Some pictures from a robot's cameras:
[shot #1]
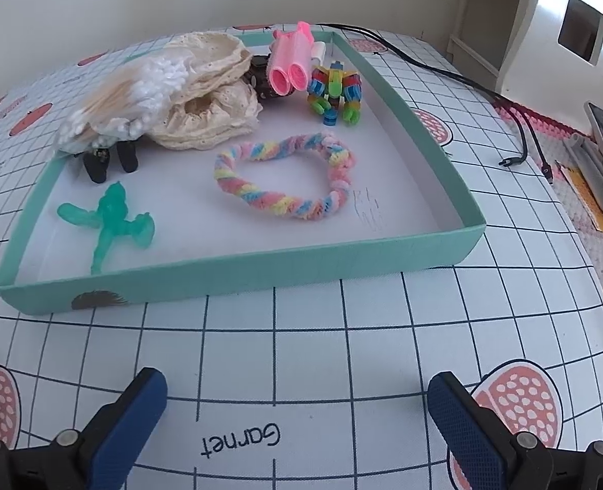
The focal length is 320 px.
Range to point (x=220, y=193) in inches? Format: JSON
{"estimate_in": 6.3}
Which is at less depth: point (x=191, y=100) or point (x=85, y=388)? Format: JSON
{"estimate": "point (x=85, y=388)"}
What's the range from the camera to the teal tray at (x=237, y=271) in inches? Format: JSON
{"estimate_in": 4.5}
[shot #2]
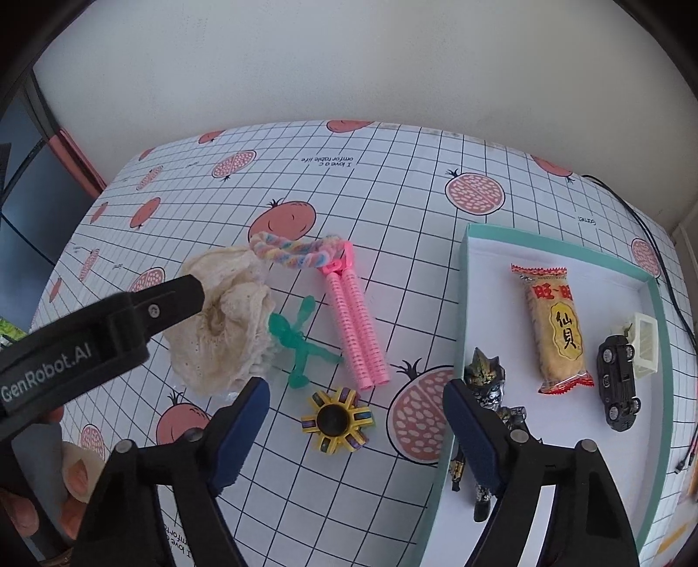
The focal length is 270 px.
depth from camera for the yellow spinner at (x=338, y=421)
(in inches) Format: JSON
{"estimate_in": 6.0}
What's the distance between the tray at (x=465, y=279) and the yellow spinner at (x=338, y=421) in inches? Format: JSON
{"estimate_in": 5.0}
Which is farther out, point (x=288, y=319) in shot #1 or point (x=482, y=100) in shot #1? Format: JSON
{"estimate": "point (x=482, y=100) in shot #1"}
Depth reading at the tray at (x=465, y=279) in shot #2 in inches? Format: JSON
{"estimate_in": 6.9}
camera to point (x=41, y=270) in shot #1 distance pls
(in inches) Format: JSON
{"estimate_in": 5.1}
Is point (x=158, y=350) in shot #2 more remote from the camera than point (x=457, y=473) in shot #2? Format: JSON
{"estimate": true}
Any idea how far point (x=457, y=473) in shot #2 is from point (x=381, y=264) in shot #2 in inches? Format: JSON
{"estimate_in": 6.4}
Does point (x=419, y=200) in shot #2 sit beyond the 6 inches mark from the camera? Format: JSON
{"estimate": true}
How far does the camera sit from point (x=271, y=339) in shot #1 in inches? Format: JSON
{"estimate_in": 4.6}
